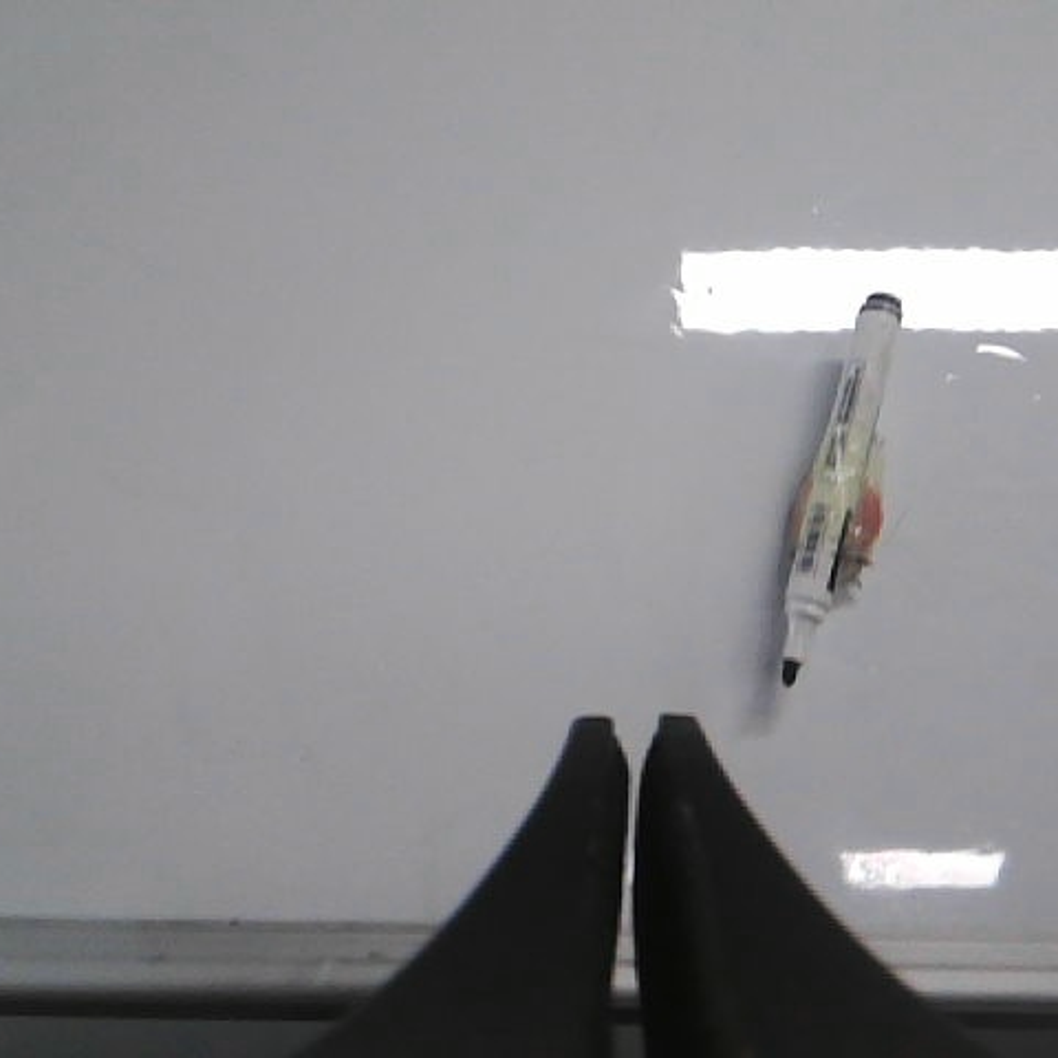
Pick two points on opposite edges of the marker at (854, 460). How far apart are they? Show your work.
Actual size ~ 13.3 cm
Edges: (787, 684), (900, 307)
Size in pixels = sqrt((900 - 787)**2 + (684 - 307)**2) = 394 px
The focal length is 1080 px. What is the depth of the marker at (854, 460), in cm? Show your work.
Distance from the camera = focal length * actual size / size in pixels = 1080 * 13.3 / 394 = 36.5 cm
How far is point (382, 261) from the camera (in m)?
0.391
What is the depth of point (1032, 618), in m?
0.364
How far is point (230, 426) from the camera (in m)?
0.364
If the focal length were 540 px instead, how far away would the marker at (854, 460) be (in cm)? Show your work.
Distance from the camera = focal length * actual size / size in pixels = 540 * 13.3 / 394 = 18.2 cm
